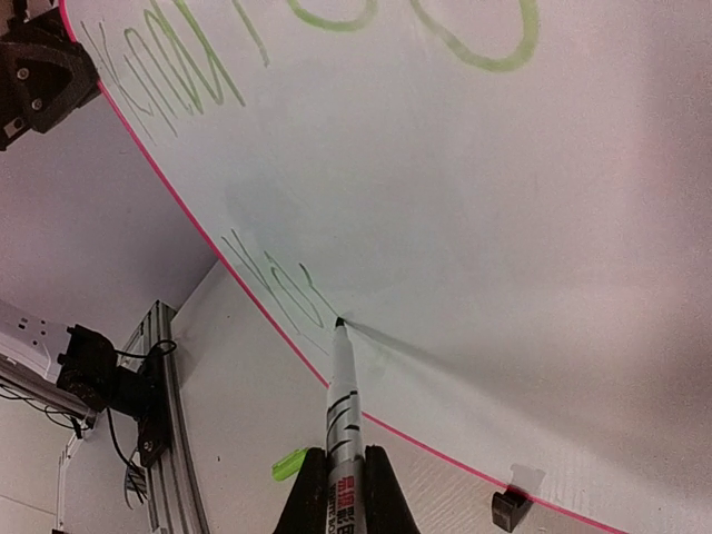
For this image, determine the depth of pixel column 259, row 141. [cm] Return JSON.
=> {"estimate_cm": 9.4}
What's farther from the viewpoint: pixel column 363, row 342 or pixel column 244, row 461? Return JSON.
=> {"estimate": "pixel column 244, row 461"}
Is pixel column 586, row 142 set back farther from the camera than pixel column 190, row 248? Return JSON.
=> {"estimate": false}
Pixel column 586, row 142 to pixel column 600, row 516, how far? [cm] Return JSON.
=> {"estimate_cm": 17.2}
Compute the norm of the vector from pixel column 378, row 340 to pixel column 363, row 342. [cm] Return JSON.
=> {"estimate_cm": 1.4}
